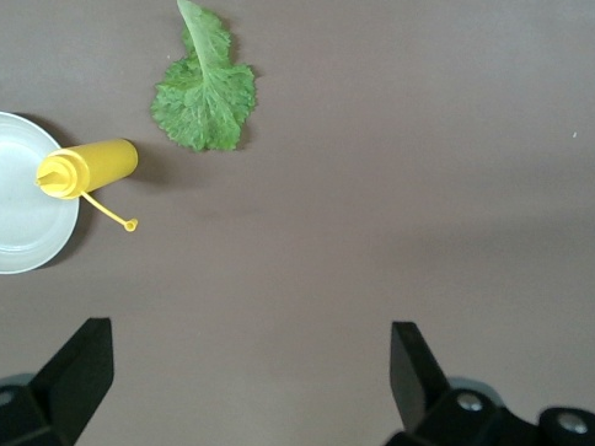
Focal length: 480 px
[request] How far should you strafe to line up with the lettuce seen at column 207, row 89? Give it in millimeters. Roughly is fine.
[reply] Probably 76 millimeters left.
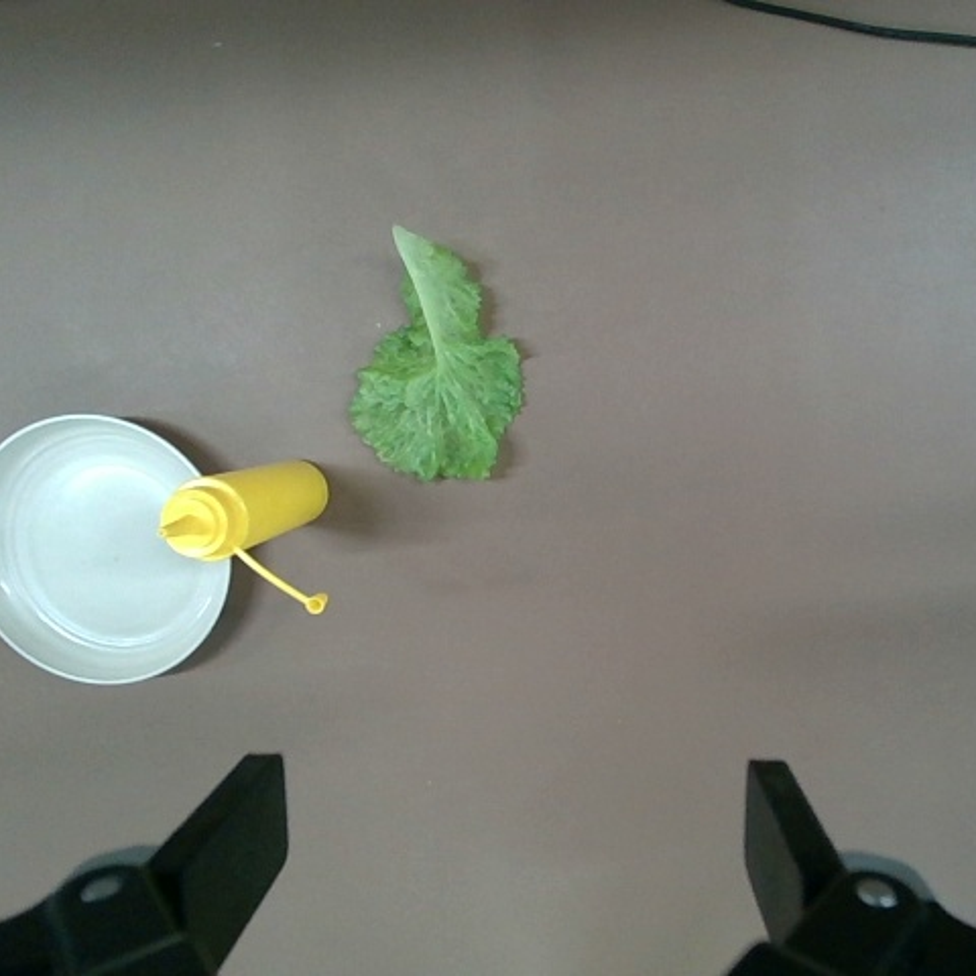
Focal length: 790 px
[request] How far should you strafe to line up with the green lettuce leaf? Give it in millimeters. Roughly is fine.
[reply] Probably 76 millimeters left.
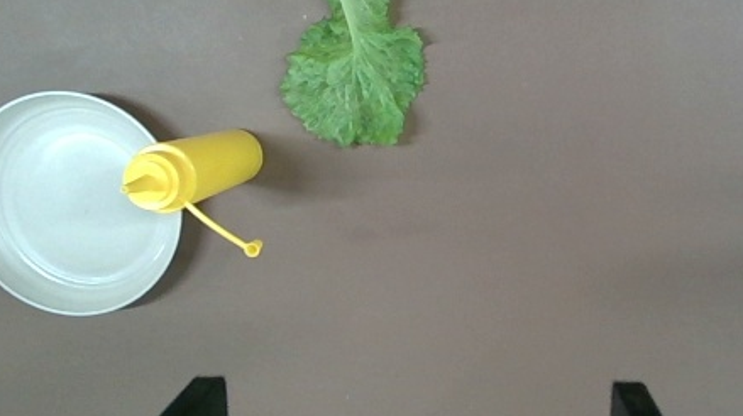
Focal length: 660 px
[request] How far should you strafe to line up with the lettuce seen at column 356, row 65? Give it in millimeters. Roughly is fine.
[reply] Probably 77 millimeters left.
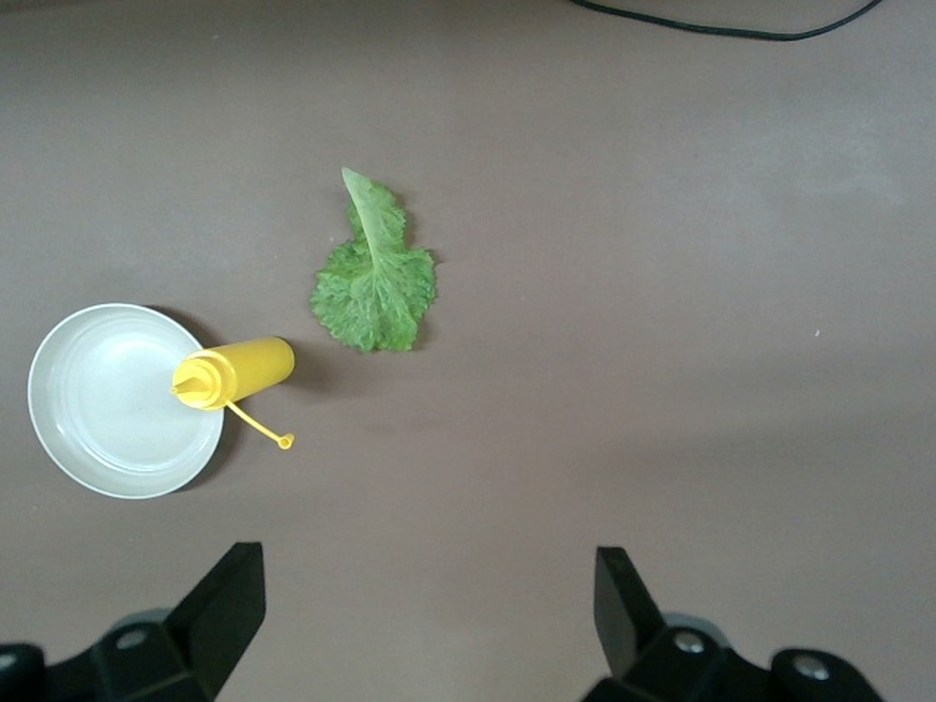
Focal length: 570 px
[request] How far should you strafe to line up with the green lettuce leaf? Give it in millimeters. Roughly is fine.
[reply] Probably 76 millimeters left.
